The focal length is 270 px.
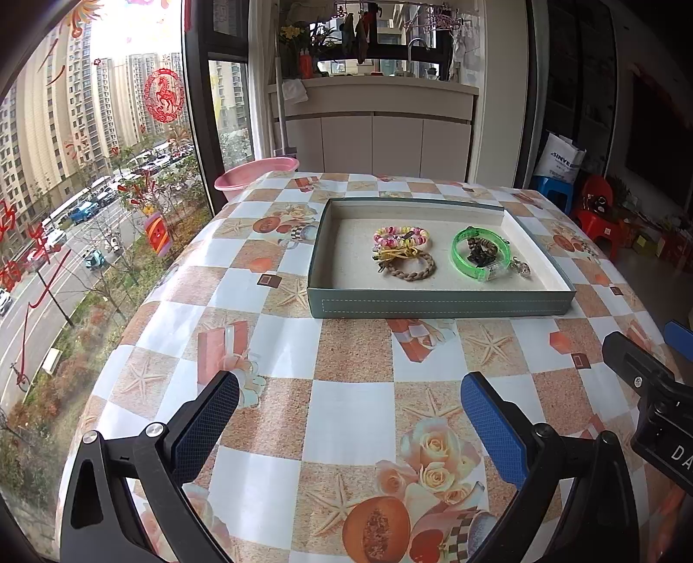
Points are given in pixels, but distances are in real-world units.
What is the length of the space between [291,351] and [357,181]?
1.437ft

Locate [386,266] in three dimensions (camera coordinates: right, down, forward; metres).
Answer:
(0.041, -0.033, 0.297)

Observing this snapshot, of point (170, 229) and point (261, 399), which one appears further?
point (170, 229)

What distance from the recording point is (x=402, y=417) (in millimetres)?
177

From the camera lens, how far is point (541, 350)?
0.21 meters

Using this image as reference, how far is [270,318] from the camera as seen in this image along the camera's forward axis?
0.25m

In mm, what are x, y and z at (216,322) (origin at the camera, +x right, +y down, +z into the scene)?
(-132, 26, 240)

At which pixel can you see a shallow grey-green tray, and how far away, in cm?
[437,303], 23.2 cm

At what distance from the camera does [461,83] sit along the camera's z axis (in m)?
1.25

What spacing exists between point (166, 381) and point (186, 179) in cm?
109.8

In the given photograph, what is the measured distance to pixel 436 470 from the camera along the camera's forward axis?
0.475 ft

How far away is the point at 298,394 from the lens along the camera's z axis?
19.3 cm

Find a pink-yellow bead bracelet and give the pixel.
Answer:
(400,236)

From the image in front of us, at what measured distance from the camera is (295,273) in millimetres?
303

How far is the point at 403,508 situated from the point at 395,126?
1.59 m

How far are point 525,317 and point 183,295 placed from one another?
38.0cm

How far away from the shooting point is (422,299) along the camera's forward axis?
0.23m

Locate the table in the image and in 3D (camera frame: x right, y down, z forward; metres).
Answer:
[354, 415], at (0.004, 0.087, 0.180)

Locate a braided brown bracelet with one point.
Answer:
(409, 268)

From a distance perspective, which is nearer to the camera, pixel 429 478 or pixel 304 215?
pixel 429 478

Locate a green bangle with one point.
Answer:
[459, 263]

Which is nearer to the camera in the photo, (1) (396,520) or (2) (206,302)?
(1) (396,520)

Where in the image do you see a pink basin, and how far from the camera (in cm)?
(256, 170), 118.8 cm
